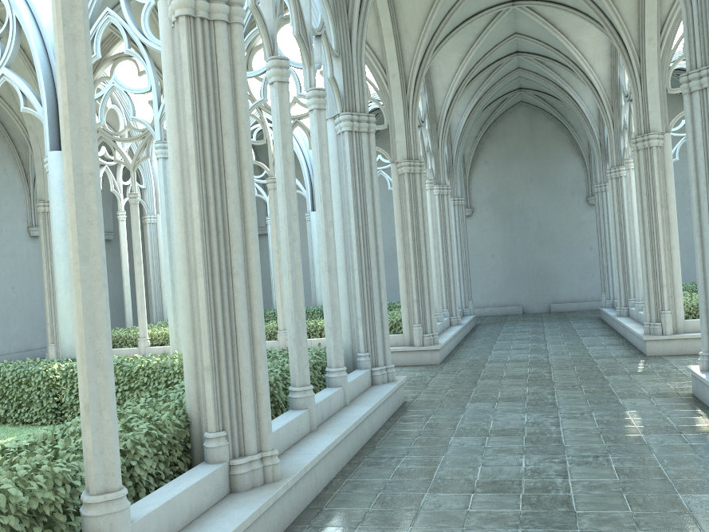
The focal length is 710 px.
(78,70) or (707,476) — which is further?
(707,476)

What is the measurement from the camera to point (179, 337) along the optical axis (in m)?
10.6

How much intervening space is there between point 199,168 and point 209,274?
771 mm

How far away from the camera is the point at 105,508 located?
3708 mm

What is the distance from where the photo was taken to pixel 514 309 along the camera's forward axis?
85.5ft

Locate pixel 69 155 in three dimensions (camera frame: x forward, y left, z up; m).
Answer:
(3.74, 1.50, 0.58)

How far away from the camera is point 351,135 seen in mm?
9634

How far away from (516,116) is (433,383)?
17.0m

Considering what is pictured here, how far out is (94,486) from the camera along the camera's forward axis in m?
3.71

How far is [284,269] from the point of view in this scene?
7.04 meters

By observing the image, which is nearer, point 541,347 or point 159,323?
point 541,347

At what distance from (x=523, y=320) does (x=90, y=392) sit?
20.6m

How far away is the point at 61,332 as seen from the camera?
1073cm

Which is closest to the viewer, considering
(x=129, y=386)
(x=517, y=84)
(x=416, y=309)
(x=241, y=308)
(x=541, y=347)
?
(x=241, y=308)

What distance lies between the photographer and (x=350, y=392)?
8.47 m

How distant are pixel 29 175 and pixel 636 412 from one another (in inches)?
762

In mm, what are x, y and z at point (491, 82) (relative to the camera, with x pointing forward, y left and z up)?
(21365, -4136, 5528)

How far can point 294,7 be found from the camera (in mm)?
7926

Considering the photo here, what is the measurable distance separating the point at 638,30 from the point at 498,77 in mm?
8632

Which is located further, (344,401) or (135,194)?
(135,194)

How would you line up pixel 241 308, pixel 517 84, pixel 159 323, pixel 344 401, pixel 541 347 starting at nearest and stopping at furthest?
1. pixel 241 308
2. pixel 344 401
3. pixel 541 347
4. pixel 159 323
5. pixel 517 84

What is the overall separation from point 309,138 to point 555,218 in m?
13.7

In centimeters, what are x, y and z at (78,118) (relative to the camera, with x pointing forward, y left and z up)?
(377, 147, 79)
